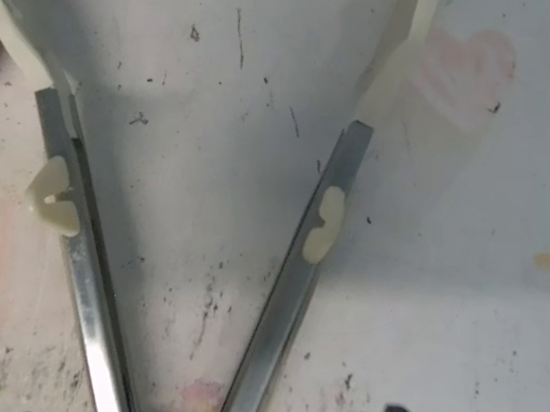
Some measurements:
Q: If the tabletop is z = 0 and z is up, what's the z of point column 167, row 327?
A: 0.0 in
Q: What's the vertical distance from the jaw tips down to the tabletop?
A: 3.0 in
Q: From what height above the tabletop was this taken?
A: 6.9 in
